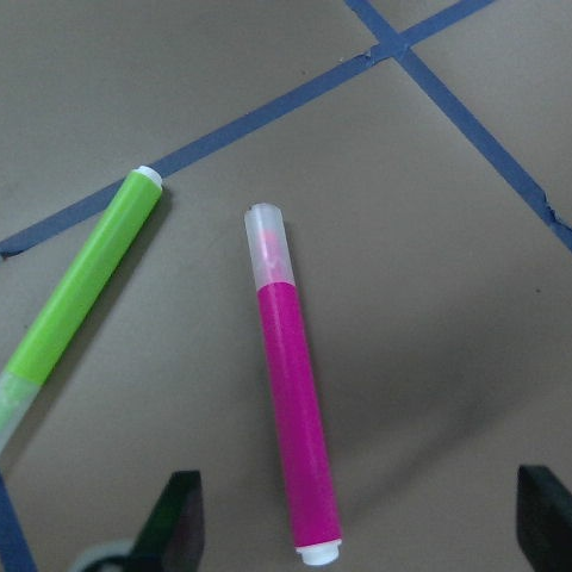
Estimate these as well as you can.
[request] Work out how far left or right the pen near (296,441) is from the claw. (Unit: cm) Round it.
[reply] left by 2
[request] How far does the camera sit from the pen near (296,441) (cm)? Round it. Just the number.
[reply] 19
